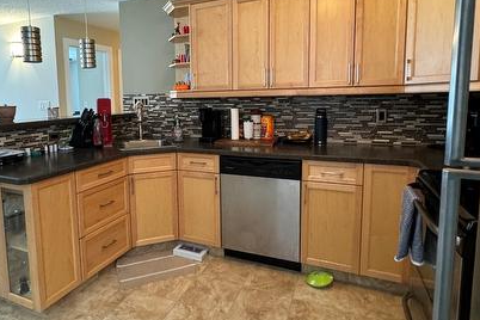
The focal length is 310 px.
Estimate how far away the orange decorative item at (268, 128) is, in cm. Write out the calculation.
Endpoints: (267, 114), (268, 140)
Actual size ≈ 22.6 cm
Size in pixels = √((268 − 267)² + (140 − 114)²) = 26 px
Depth = focal length × actual size / size in pixels = 310 × 22.6 / 26 = 269.5 cm
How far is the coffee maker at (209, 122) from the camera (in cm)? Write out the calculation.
Endpoints: (209, 107), (212, 142)
Actual size ≈ 32.5 cm
Size in pixels = √((212 − 209)² + (142 − 107)²) = 35 px
Depth = focal length × actual size / size in pixels = 310 × 32.5 / 35 = 287.9 cm
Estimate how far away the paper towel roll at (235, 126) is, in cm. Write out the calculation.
Endpoints: (234, 107), (235, 140)
Actual size ≈ 29.6 cm
Size in pixels = √((235 − 234)² + (140 − 107)²) = 33 px
Depth = focal length × actual size / size in pixels = 310 × 29.6 / 33 = 278.1 cm
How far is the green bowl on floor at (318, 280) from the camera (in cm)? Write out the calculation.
Endpoints: (306, 279), (334, 279)
Actual size ≈ 19.5 cm
Size in pixels = 334 − 306 = 28 px
Depth = focal length × actual size / size in pixels = 310 × 19.5 / 28 = 215.9 cm
